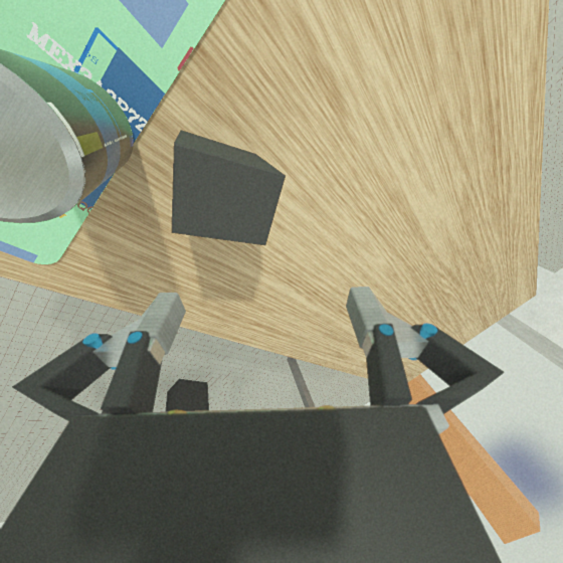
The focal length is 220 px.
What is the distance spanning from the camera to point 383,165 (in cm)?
27.7

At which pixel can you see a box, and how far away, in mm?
[222, 191], 145 mm

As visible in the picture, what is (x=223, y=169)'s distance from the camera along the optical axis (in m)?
0.137

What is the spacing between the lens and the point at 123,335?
7.9 centimetres

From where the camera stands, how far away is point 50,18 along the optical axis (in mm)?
141

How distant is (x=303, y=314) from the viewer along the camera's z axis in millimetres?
408

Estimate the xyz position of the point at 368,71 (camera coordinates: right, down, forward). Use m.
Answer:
(0.085, -0.205, 0.212)

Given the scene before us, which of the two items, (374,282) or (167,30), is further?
(374,282)

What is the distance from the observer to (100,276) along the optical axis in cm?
25.2

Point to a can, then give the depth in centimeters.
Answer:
(54,139), 8.9 centimeters

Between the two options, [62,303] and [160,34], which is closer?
[160,34]

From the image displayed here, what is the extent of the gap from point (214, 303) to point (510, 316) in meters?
1.226

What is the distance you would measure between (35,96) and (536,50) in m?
0.464

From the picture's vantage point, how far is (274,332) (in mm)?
415

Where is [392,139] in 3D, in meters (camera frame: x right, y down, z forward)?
(0.133, -0.171, 0.260)

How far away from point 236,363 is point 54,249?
6.137 feet

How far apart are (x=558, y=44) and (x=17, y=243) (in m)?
2.232

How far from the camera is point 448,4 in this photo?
0.200m

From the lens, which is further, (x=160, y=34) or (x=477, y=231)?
(x=477, y=231)
